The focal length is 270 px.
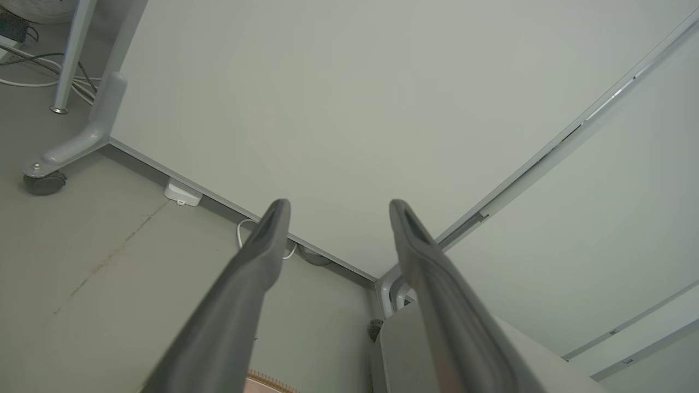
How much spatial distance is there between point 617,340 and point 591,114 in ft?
3.74

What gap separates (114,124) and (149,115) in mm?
99

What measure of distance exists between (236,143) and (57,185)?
1.255 feet

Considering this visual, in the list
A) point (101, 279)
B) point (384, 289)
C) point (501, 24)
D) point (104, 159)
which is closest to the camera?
point (101, 279)

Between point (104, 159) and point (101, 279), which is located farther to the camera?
point (104, 159)

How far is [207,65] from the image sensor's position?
23.35 inches

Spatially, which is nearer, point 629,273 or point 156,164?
point 156,164

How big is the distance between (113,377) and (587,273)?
4.845ft

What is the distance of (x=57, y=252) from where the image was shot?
48.0 cm

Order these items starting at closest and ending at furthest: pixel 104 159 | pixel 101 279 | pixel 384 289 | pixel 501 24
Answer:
pixel 101 279 < pixel 501 24 < pixel 104 159 < pixel 384 289

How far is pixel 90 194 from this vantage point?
0.60 meters

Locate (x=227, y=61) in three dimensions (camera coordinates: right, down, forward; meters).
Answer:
(-0.270, -0.289, 0.591)

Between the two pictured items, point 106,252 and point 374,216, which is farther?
point 374,216

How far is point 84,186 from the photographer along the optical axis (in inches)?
23.85

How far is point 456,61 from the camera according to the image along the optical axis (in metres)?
0.62

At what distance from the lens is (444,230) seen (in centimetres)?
88.2

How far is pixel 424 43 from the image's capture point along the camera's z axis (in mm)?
595

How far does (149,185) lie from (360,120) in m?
0.61

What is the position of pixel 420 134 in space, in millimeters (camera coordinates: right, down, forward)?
(191, -147, 704)

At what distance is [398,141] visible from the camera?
28.02 inches

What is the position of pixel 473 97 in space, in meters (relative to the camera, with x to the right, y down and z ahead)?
(0.317, -0.231, 0.664)

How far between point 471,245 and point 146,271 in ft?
3.08

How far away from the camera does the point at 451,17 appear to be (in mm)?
571
